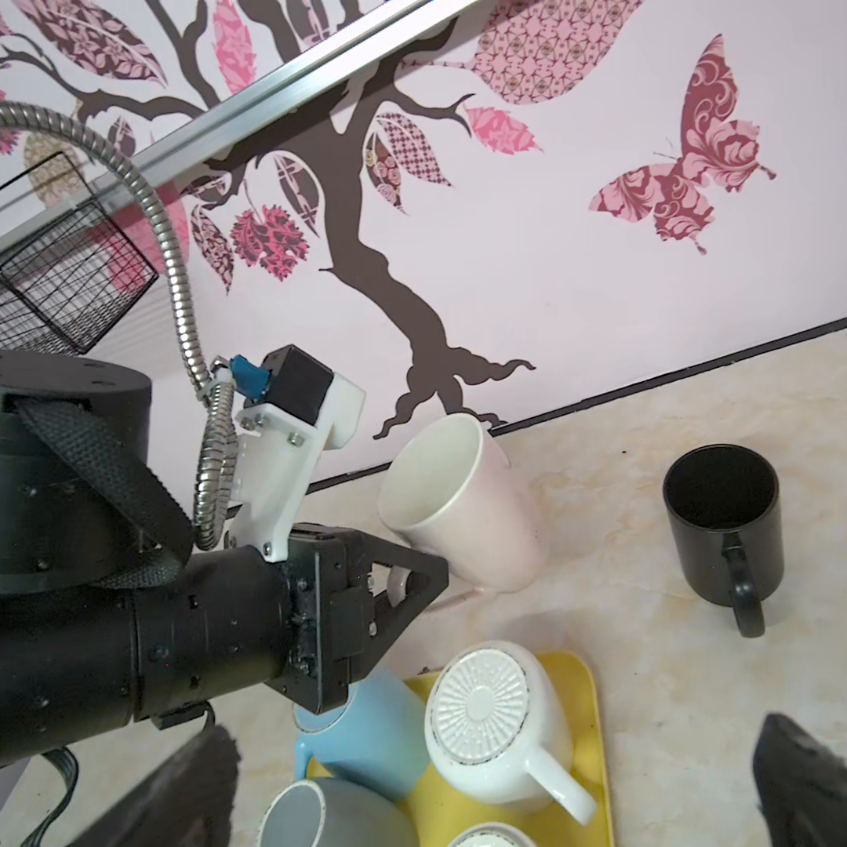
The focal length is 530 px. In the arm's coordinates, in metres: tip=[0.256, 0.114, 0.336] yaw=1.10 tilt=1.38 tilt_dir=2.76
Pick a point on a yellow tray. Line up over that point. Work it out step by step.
Yellow tray: pixel (444, 812)
Where the gripper would land: below the picture
Error right in the picture ~ -0.177 m
Error up in the picture ~ 0.110 m
Picture right, in the arm's axes = (cos(yaw), sin(yaw)) = (cos(1.10), sin(1.10)) = (0.454, 0.891)
Picture up, in the arm's axes = (-sin(yaw), cos(yaw)) = (-0.891, 0.454)
Move = error right * picture right + error up * picture up = -0.177 * (0.454, 0.891) + 0.110 * (-0.891, 0.454) = (-0.178, -0.108) m
Goal = tip + move = (0.256, 0.114) + (-0.178, -0.108) = (0.078, 0.006) m
Length of the move = sqrt((-0.178)**2 + (-0.108)**2) = 0.208 m
Lined up before moving (within 0.02 m)? 0.208 >= 0.02, so no
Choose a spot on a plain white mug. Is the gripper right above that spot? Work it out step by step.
Plain white mug: pixel (496, 720)
Where the gripper would land: below the picture
Error right in the picture ~ -0.096 m
Error up in the picture ~ 0.123 m
Picture right, in the arm's axes = (cos(yaw), sin(yaw)) = (cos(1.10), sin(1.10)) = (0.454, 0.891)
Picture up, in the arm's axes = (-sin(yaw), cos(yaw)) = (-0.891, 0.454)
Move = error right * picture right + error up * picture up = -0.096 * (0.454, 0.891) + 0.123 * (-0.891, 0.454) = (-0.153, -0.030) m
Goal = tip + move = (0.256, 0.114) + (-0.153, -0.030) = (0.103, 0.084) m
Length of the move = sqrt((-0.153)**2 + (-0.030)**2) = 0.156 m
Lined up (within 0.02 m)? 0.156 >= 0.02, so no
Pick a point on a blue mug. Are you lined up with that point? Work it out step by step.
Blue mug: pixel (365, 739)
Where the gripper would land: below the picture
Error right in the picture ~ -0.203 m
Error up in the picture ~ 0.134 m
Picture right, in the arm's axes = (cos(yaw), sin(yaw)) = (cos(1.10), sin(1.10)) = (0.454, 0.891)
Picture up, in the arm's axes = (-sin(yaw), cos(yaw)) = (-0.891, 0.454)
Move = error right * picture right + error up * picture up = -0.203 * (0.454, 0.891) + 0.134 * (-0.891, 0.454) = (-0.212, -0.120) m
Goal = tip + move = (0.256, 0.114) + (-0.212, -0.120) = (0.044, -0.006) m
Length of the move = sqrt((-0.212)**2 + (-0.120)**2) = 0.244 m
Lined up (within 0.02 m)? 0.244 >= 0.02, so no
